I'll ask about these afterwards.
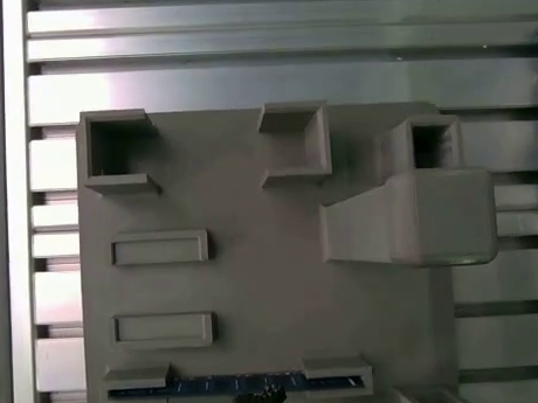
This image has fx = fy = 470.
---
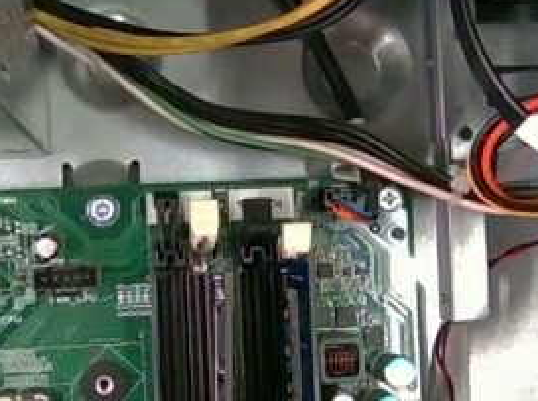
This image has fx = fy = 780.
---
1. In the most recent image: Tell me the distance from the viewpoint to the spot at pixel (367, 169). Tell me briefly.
Approximately 19.6 centimeters.
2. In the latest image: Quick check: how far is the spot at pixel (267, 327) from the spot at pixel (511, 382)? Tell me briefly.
I get 7.9 centimeters.
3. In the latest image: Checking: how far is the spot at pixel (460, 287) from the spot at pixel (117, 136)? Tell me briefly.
Just about 9.8 centimeters.
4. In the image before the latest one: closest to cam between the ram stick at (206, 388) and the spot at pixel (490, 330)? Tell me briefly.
The ram stick at (206, 388) is closest.
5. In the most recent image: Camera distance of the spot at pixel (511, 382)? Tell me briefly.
Roughly 22.2 centimeters from the viewpoint.
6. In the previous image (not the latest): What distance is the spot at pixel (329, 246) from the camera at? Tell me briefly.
Estimated at 26.6 centimeters.
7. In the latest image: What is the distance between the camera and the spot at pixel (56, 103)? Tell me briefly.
I'd estimate 19.8 centimeters.
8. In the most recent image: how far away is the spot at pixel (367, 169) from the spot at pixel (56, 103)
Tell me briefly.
Just about 8.0 centimeters.
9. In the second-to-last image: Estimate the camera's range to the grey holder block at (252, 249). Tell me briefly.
26.8 centimeters, roughly.
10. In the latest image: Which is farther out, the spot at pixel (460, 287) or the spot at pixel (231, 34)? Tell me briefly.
The spot at pixel (460, 287) is further.
